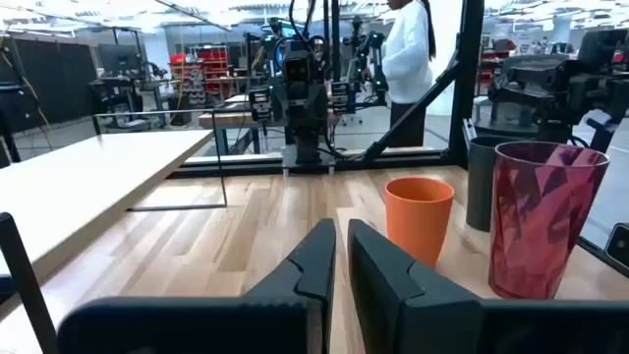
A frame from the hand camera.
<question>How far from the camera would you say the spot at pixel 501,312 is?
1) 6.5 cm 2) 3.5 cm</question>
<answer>2</answer>
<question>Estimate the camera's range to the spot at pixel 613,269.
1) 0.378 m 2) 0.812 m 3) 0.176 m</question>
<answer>1</answer>
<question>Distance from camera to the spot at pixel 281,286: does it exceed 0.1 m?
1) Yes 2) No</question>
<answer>2</answer>
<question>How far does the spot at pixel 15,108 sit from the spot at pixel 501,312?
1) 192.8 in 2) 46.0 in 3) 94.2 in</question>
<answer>1</answer>
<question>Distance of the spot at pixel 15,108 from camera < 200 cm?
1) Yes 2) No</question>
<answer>2</answer>
